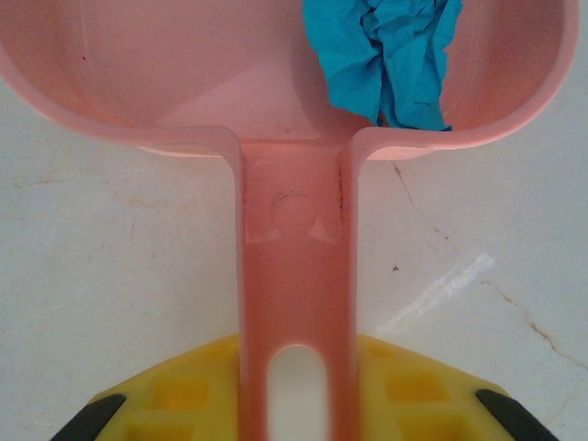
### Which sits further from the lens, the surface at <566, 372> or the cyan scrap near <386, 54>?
the surface at <566, 372>

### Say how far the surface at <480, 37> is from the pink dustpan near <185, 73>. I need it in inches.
3.6 inches

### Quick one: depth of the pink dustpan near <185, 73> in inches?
4.2 inches

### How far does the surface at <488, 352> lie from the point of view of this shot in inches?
4.8 inches

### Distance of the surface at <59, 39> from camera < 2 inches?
no

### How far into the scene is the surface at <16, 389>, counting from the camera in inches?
4.2 inches

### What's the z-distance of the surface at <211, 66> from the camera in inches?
4.2 inches

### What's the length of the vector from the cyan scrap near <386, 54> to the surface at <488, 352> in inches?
4.0 inches

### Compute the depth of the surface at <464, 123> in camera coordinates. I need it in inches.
4.1 inches

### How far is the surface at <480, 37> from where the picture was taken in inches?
4.3 inches

